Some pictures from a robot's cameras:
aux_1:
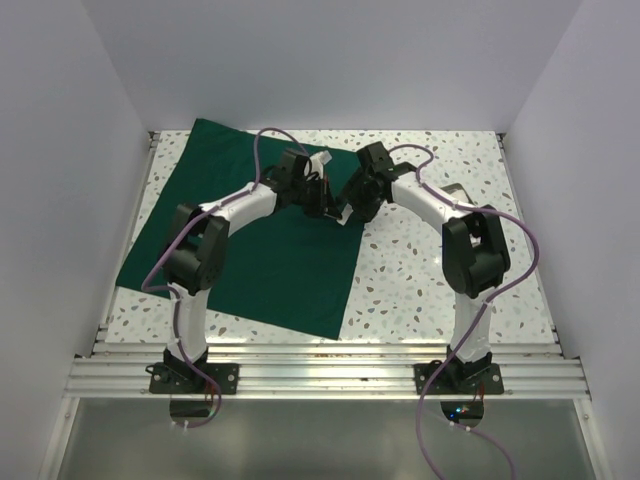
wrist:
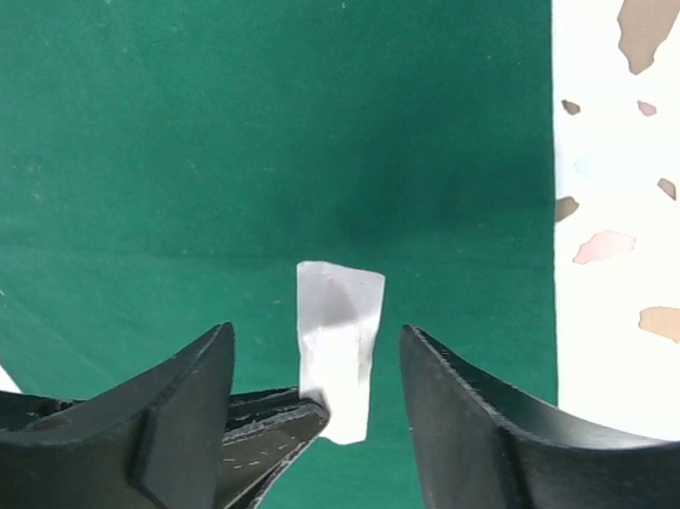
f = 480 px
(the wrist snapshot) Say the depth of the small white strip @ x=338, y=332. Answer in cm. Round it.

13 cm.

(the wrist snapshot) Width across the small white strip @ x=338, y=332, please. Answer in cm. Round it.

2 cm.

